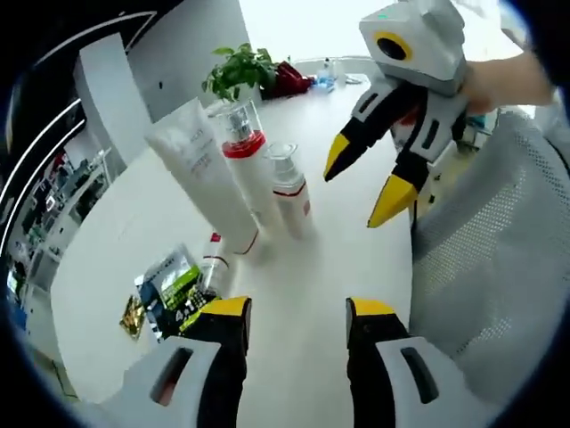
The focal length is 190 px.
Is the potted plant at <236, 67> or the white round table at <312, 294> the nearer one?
The white round table
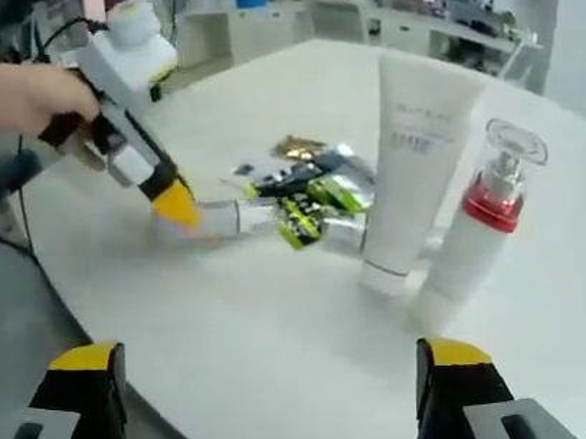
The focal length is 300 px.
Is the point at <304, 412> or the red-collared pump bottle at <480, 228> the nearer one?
The red-collared pump bottle at <480, 228>
